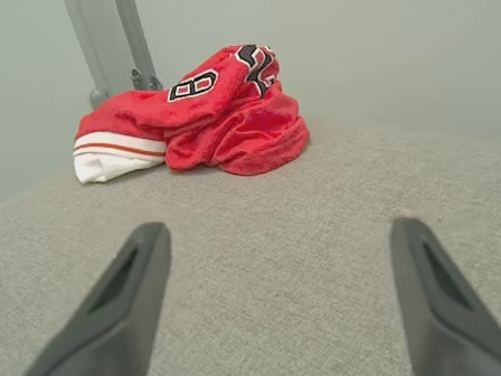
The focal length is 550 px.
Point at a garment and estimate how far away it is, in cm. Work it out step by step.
Location: (221, 123)
Edges: (82, 181), (283, 93)
Apparent span = √((283 − 82)² + (181 − 93)²) = 219 px
Physical span ≈ 18.7 cm
Depth = focal length × physical span ÷ apparent span = 550 × 18.7 ÷ 219 = 47.0 cm
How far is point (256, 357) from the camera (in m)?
0.264
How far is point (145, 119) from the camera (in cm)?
44.8
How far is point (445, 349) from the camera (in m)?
0.081
